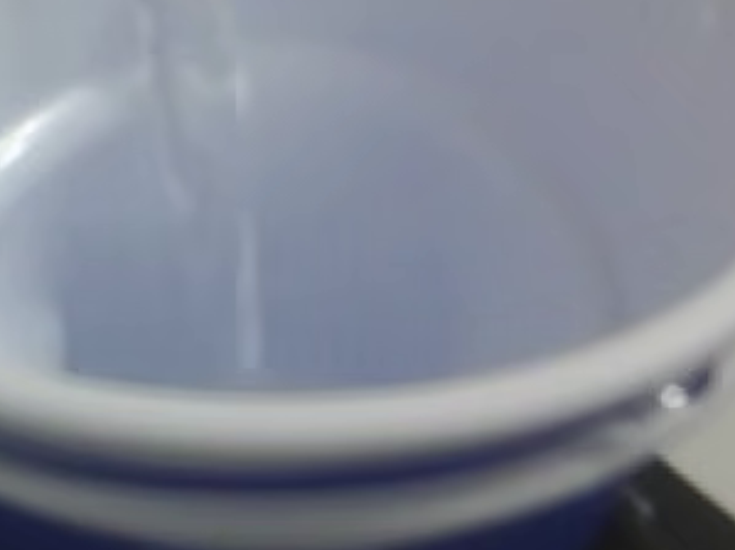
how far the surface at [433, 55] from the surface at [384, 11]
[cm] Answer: As the crow flies, the surface at [433, 55] to the surface at [384, 11] is 0.6 centimeters.
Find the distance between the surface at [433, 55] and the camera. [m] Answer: The camera sees the surface at [433, 55] at a depth of 0.116 meters.
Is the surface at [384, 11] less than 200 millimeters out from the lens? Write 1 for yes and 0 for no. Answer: 1
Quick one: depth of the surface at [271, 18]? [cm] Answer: The distance between the lens and the surface at [271, 18] is 11.5 centimeters.
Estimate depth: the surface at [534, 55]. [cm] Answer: From the lens, the surface at [534, 55] is about 11.2 centimeters away.
